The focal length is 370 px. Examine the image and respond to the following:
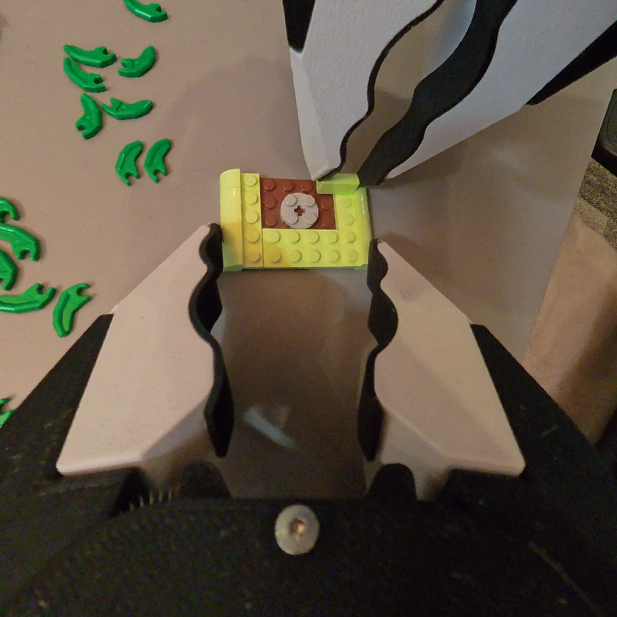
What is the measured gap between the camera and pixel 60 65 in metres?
0.14

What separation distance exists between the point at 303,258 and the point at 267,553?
11.1 cm

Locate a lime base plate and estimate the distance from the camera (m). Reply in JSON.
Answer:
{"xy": [294, 252], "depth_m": 0.147}

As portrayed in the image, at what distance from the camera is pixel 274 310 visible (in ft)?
0.49

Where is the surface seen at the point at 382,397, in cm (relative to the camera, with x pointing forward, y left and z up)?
(7.5, -1.4, -1.7)

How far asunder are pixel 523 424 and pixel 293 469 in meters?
0.09

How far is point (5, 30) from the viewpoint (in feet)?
0.46

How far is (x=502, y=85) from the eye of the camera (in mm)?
93

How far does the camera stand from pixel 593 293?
0.781 ft

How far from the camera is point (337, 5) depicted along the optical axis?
73 millimetres

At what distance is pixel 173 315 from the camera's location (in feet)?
0.30

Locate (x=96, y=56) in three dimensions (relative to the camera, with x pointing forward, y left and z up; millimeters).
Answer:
(145, 88, 105)

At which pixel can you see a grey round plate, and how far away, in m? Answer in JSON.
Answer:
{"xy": [298, 210], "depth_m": 0.154}

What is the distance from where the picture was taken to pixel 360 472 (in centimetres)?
14.8

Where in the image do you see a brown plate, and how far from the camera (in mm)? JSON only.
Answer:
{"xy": [273, 195], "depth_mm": 153}

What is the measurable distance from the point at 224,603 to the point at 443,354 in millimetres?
59
